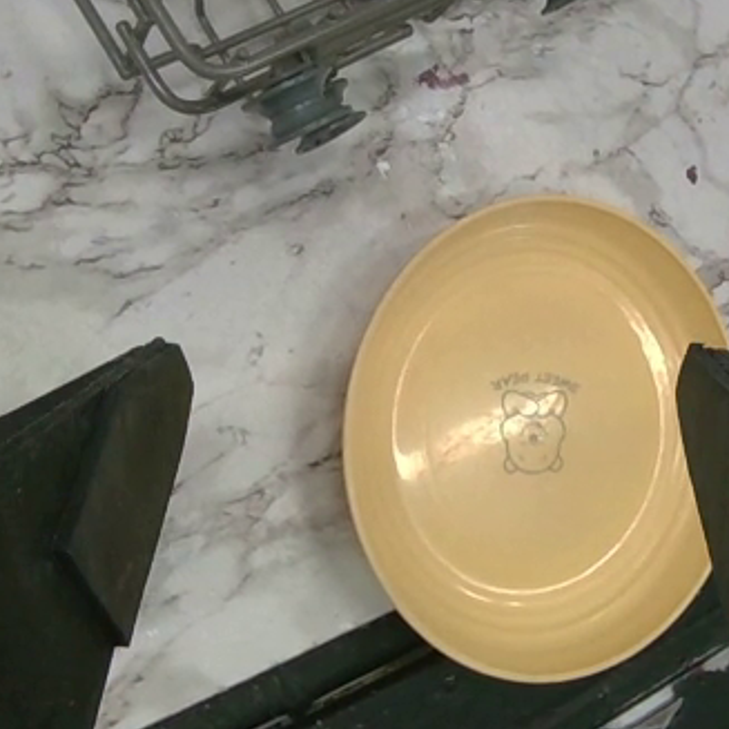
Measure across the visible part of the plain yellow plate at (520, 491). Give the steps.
True span ≈ 19.6 cm
Edges: (513, 678), (551, 198)
Span in pixels = √((551 − 513)² + (678 − 198)²) = 482 px
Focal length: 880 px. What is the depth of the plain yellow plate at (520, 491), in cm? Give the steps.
Distance = focal length × true span / span in pixels = 880 × 19.6 / 482 = 35.8 cm
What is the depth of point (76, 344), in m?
0.31
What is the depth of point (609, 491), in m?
0.40
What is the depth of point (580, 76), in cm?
42.4
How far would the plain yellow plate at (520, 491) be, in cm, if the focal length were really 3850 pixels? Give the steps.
Distance = focal length × true span / span in pixels = 3850 × 19.6 / 482 = 156.6 cm
